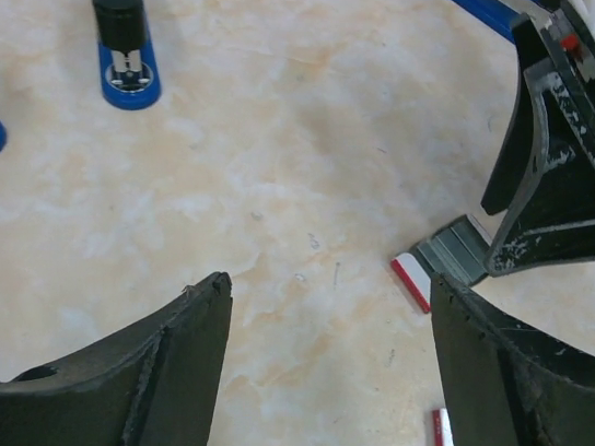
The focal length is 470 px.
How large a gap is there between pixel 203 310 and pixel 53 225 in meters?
0.19

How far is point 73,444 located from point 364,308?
22.8cm

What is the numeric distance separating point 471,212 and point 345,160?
9.6 centimetres

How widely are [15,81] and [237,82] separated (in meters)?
0.14

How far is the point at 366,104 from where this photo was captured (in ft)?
1.16

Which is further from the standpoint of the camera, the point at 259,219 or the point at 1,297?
the point at 259,219

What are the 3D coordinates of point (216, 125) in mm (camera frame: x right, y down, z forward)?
(-54, -65, 319)

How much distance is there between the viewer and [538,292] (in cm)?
30.1

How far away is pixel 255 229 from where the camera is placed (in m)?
0.29

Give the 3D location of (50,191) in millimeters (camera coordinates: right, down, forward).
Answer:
(-140, -18, 278)

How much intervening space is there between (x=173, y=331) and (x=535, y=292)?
274mm

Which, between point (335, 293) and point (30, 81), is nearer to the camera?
point (335, 293)

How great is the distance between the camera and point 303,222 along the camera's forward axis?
29.5cm

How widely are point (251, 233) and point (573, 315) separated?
216mm

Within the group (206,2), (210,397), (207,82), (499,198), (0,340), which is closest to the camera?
(210,397)

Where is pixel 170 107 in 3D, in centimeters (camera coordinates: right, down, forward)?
(-8.4, -7.7, 31.9)

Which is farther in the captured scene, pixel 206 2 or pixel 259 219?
pixel 206 2

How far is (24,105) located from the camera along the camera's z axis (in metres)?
0.30

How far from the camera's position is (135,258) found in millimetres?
267

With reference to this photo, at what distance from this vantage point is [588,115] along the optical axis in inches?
7.11

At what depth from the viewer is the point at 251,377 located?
24.7cm

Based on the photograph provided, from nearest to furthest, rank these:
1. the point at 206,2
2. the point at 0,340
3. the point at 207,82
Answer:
the point at 0,340 < the point at 207,82 < the point at 206,2

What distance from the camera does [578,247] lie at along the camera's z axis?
22.9 centimetres
